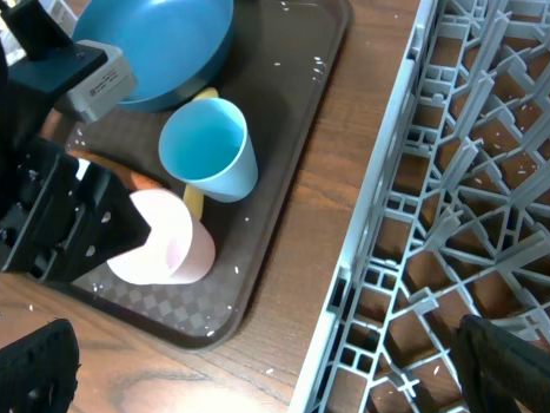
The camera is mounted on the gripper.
The along-axis distance from the fingertips to the light blue cup at (207, 157) works out to 28 centimeters.
Relative to the end effector, the light blue cup at (207, 157) falls on the left.
Counting only the direction the gripper points, the black tray at (289, 31) is ahead of the jaw tips by 40 centimeters.
For the arm to point straight at the black tray at (289, 31), its up/down shift in the gripper's own frame is 8 centimeters up.
With respect to the fingers, the black tray at (289, 31) is located on the right.
